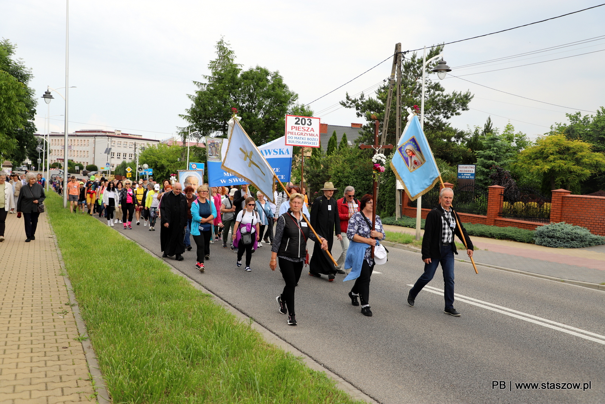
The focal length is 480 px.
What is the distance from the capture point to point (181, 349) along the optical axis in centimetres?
464

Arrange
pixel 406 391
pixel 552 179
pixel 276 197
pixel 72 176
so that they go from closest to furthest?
pixel 406 391
pixel 276 197
pixel 72 176
pixel 552 179

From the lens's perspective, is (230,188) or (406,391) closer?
(406,391)

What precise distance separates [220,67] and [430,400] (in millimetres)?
41562

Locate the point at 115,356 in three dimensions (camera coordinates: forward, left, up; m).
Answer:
(4.34, 1.69, -1.40)

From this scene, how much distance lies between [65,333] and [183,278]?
3232mm

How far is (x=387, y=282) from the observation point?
9188 millimetres

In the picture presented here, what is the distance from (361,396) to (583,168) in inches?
1211

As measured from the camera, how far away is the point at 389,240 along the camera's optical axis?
1631 centimetres

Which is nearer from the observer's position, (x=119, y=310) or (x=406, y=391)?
(x=406, y=391)

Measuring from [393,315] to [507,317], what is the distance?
5.37 ft

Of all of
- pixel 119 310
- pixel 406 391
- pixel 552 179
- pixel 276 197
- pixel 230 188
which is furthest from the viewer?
pixel 552 179

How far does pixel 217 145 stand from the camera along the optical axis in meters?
17.6

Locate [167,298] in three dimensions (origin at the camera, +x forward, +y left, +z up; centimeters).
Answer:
(674, 190, -136)

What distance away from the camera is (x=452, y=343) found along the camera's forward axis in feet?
18.4

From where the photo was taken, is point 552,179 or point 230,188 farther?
point 552,179

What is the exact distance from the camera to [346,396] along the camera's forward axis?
386 cm

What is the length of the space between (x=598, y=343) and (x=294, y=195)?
4113 millimetres

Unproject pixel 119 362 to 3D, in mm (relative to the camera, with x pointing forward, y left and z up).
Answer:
(4246, 1624, -1422)

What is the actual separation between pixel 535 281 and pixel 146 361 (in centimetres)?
836

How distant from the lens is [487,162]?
1188 inches

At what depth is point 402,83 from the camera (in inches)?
1410

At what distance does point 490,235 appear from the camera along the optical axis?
1773 centimetres
